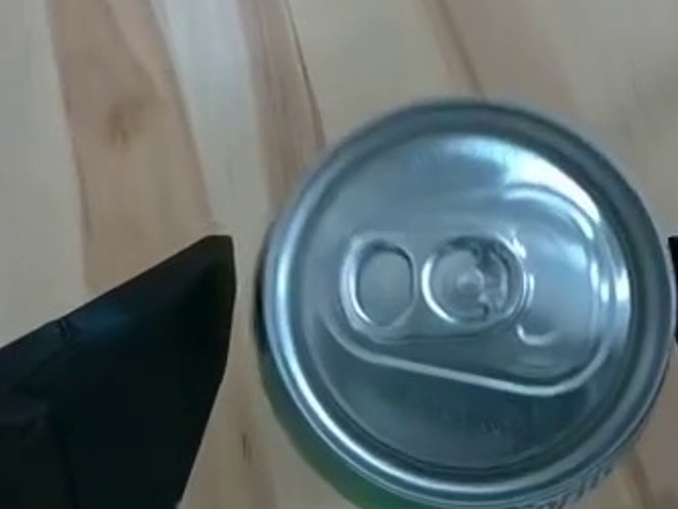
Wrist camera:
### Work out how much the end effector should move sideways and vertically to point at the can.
Left 0.1 centimeters, down 0.1 centimeters.

